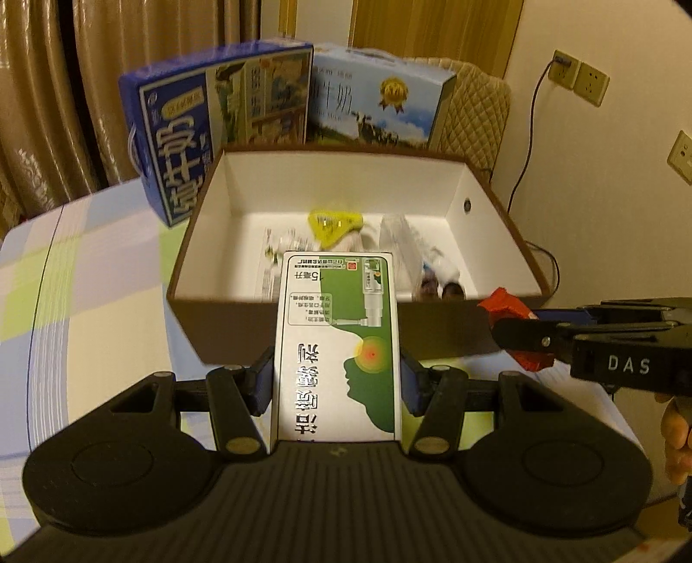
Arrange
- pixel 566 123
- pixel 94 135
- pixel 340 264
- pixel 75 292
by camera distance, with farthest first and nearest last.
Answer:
pixel 94 135 → pixel 566 123 → pixel 75 292 → pixel 340 264

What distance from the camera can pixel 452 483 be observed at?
4.8 centimetres

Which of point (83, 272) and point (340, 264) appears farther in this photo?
point (83, 272)

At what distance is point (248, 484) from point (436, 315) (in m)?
0.23

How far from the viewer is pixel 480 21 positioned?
0.56 m

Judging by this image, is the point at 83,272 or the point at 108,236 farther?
the point at 108,236

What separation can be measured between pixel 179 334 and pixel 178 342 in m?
0.01

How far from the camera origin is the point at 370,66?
42.7cm

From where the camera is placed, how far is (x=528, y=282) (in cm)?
29.6

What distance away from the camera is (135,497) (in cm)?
3.8

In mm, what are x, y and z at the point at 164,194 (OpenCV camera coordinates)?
(-240, -111, 390)

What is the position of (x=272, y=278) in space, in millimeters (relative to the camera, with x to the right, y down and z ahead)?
(-74, 4, 356)

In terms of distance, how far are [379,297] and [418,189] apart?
34.9 cm

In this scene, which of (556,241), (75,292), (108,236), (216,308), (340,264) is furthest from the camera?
(556,241)

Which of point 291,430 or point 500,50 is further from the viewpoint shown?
point 500,50

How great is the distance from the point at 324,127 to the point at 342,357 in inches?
20.06

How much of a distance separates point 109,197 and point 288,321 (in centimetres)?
54.3

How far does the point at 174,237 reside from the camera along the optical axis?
0.42 m

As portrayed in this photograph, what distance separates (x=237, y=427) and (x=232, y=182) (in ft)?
1.33

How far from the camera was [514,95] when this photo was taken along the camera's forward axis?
2.337 ft

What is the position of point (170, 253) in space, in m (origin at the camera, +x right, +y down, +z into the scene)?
(-0.231, -0.030, 0.403)

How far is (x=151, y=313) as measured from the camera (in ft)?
1.11

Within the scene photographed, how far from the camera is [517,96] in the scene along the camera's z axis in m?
0.71
